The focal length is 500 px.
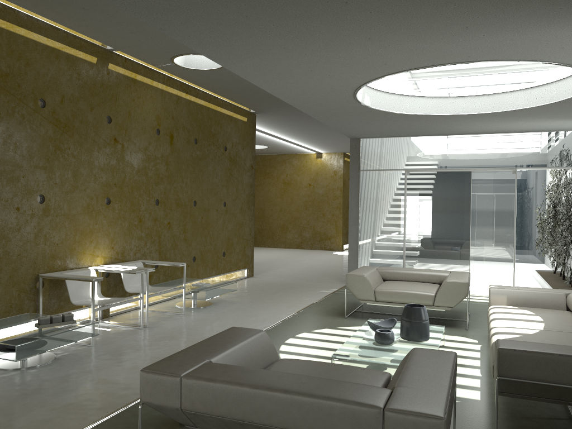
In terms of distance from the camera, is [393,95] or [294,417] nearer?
[294,417]

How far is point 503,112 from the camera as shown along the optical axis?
6.51 meters

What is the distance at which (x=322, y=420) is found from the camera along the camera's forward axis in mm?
2134

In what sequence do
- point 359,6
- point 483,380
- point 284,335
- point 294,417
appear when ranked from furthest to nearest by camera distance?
point 284,335, point 483,380, point 359,6, point 294,417

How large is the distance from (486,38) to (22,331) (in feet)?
14.7

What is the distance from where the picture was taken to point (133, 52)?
6165mm

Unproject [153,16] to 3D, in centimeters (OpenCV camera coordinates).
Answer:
(-91, -136, 341)

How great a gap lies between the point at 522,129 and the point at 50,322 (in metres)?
7.16

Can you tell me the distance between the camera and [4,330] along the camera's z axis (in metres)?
4.26

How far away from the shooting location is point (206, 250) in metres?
8.35

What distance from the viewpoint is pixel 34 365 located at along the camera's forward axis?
4250 mm

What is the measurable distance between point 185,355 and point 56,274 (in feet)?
10.0

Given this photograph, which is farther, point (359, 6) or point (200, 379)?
point (359, 6)

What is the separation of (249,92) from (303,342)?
15.0 ft

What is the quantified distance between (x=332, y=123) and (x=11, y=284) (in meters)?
4.79

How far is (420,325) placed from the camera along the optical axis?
4483 mm

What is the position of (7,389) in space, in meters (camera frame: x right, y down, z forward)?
(-2.09, 1.31, 3.72)

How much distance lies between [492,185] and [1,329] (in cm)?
721

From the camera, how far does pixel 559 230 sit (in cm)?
881

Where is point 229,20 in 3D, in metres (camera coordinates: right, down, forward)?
(-0.39, -1.36, 3.46)

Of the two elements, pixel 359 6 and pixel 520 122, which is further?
pixel 520 122

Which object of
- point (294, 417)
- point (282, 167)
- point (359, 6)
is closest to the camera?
point (294, 417)

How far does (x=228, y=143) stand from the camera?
8.98 meters
